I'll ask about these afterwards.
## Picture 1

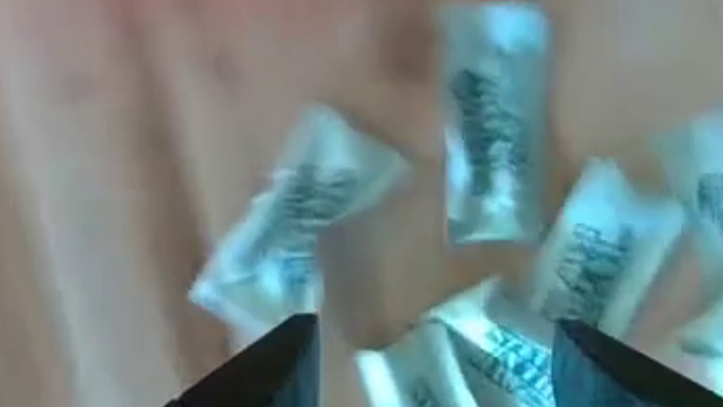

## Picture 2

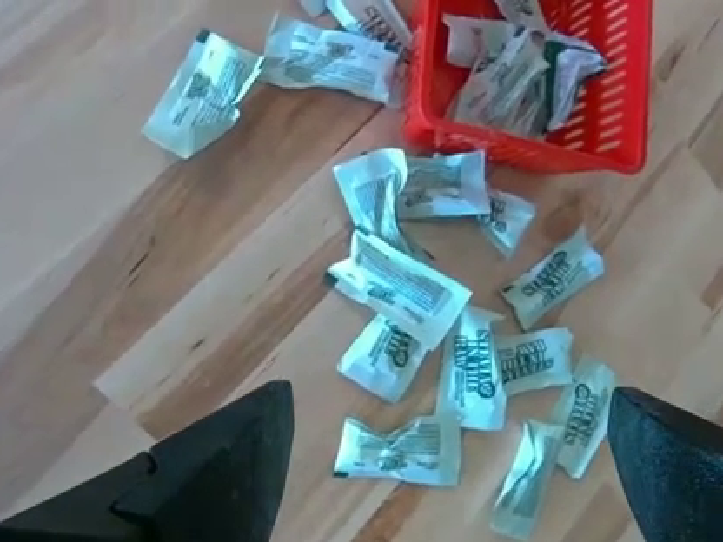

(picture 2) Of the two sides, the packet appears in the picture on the left.
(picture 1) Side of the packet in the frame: right.
